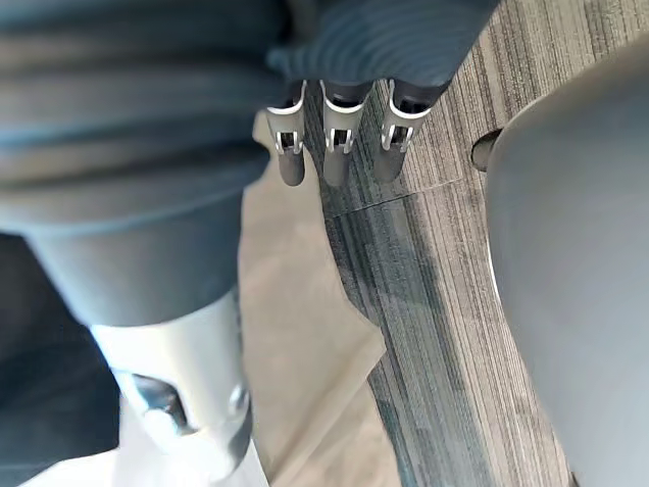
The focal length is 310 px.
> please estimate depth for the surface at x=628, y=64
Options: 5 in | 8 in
5 in
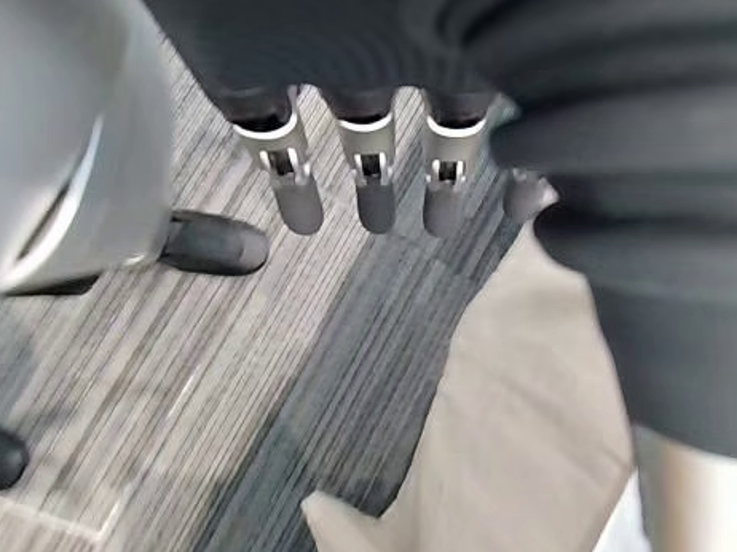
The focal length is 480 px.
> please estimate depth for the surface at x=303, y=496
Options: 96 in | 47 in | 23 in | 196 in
23 in
